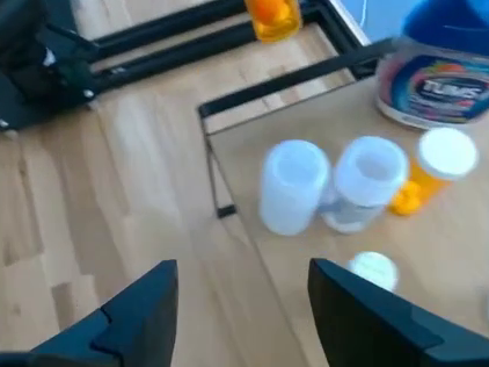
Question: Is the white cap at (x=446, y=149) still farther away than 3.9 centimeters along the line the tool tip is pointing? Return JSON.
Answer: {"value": true}

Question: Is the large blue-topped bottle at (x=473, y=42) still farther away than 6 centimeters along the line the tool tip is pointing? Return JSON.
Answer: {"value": true}

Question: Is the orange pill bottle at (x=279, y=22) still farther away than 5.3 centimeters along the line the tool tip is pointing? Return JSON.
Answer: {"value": true}

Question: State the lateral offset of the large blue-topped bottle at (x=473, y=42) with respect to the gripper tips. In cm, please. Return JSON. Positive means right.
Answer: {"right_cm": 11.9}

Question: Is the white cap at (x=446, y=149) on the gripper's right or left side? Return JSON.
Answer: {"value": "right"}

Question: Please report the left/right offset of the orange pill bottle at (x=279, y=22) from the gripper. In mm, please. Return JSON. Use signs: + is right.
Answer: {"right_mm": 21}

